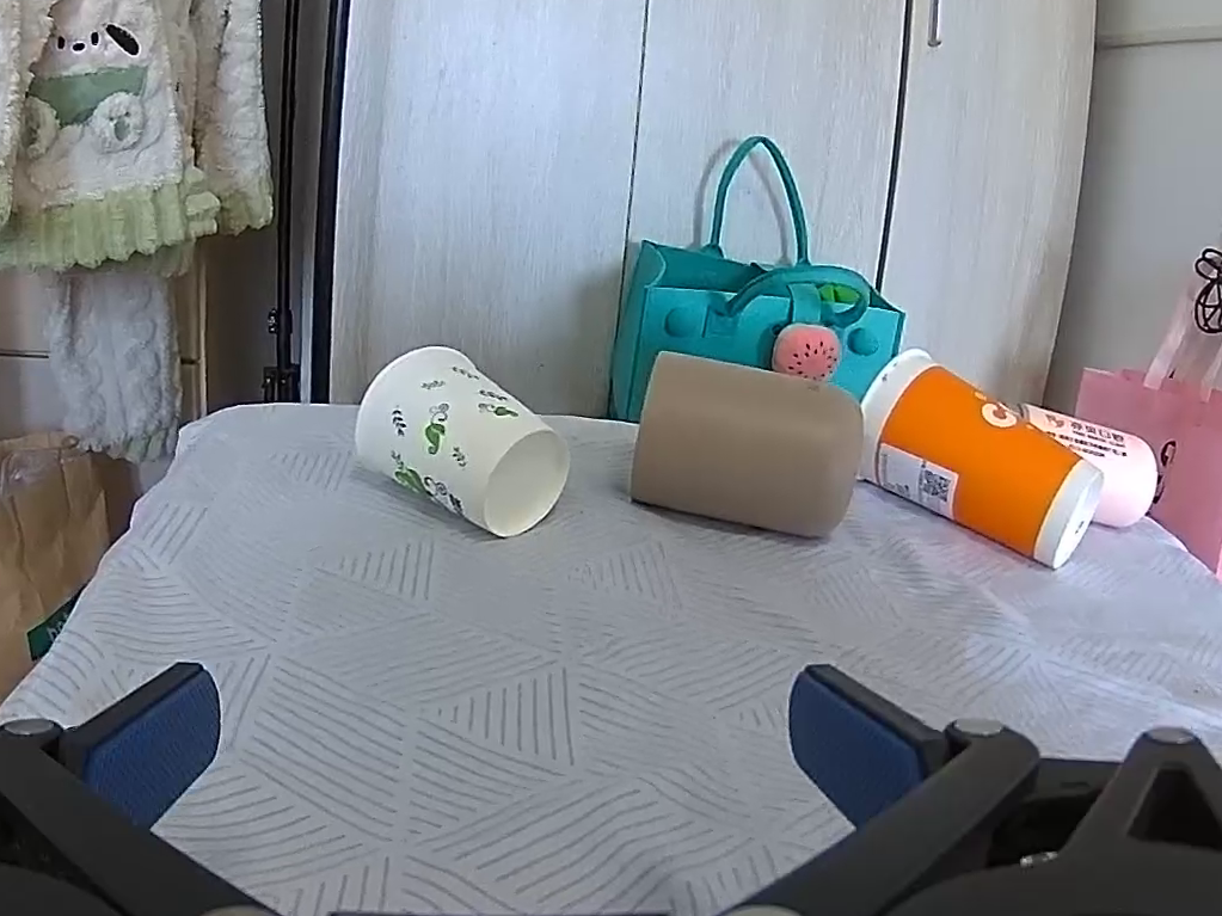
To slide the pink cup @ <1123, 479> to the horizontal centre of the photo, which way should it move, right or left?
left
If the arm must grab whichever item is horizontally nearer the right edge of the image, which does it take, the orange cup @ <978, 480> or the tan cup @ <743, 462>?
the orange cup
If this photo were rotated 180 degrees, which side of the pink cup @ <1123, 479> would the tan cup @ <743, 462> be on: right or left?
right
